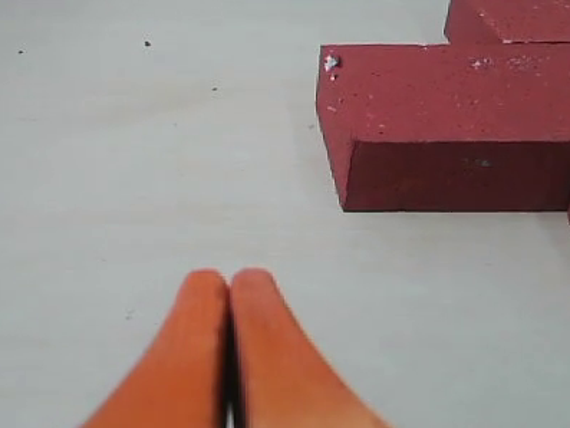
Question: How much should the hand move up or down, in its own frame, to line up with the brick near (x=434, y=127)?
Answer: 6.1 centimeters down

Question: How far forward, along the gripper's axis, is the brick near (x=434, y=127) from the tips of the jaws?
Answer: 27.0 centimeters

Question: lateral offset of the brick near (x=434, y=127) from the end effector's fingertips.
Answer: 11.7 centimeters right

